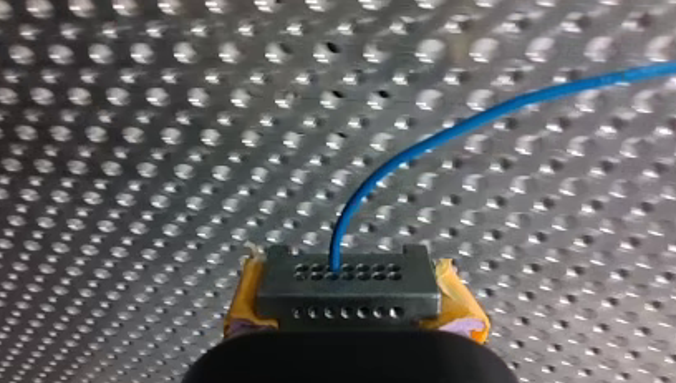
Along the viewing direction, how far away is the spot at (406, 279) (m)?
approximately 0.112 m

Say which is nearer to the lens: the spot at (320, 30) or the black connector block at pixel (350, 284).
the black connector block at pixel (350, 284)

Compute the depth of the spot at (60, 58) in camera coordinates. Use m.
approximately 0.224 m

